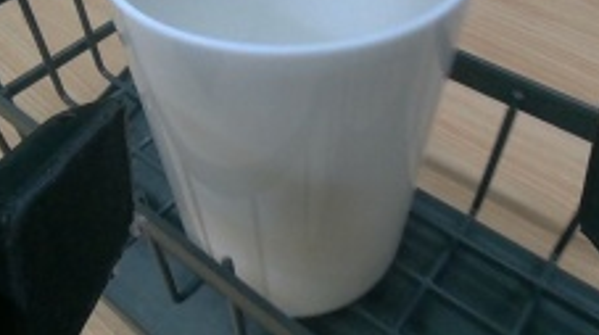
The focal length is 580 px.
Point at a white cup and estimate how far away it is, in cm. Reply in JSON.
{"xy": [296, 54], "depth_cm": 8.6}
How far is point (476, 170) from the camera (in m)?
0.258
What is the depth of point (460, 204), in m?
0.246
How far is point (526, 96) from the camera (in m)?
0.152
